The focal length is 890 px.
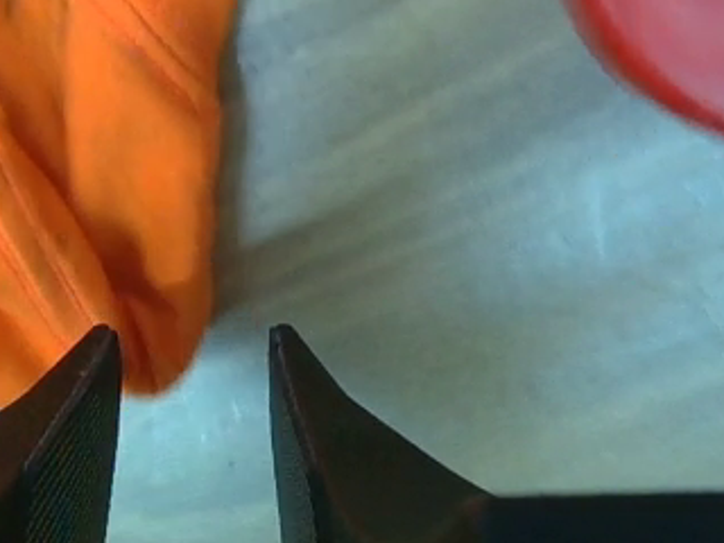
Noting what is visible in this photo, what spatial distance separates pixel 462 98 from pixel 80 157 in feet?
0.22

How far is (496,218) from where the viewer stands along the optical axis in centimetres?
15.8

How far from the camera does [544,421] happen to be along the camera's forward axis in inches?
6.65

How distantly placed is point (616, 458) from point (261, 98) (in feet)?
0.30

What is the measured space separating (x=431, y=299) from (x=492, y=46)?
0.149ft

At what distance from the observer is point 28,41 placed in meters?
0.15

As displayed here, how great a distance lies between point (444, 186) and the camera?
157 mm

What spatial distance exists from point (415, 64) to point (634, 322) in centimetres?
5.9

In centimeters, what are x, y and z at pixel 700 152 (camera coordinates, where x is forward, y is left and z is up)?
(15.3, -5.4, 2.0)

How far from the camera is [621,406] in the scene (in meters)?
0.17

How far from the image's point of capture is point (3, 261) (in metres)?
0.16

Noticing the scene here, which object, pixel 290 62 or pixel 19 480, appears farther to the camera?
pixel 290 62

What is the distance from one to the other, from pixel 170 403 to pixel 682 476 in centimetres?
9.5

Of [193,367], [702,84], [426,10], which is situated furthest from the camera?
[193,367]

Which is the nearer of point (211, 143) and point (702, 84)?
point (702, 84)

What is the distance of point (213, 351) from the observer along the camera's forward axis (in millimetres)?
169

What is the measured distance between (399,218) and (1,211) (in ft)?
0.23

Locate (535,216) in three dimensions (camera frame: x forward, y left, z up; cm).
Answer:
(15.8, -2.9, 1.0)

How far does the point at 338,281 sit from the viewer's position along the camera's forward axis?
0.537 ft

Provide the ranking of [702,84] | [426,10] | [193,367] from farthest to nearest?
[193,367]
[426,10]
[702,84]

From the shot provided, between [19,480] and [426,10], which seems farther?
[426,10]

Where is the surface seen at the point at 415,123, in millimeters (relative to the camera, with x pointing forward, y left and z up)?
(154, -9, 25)

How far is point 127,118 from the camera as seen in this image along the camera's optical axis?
0.15 metres
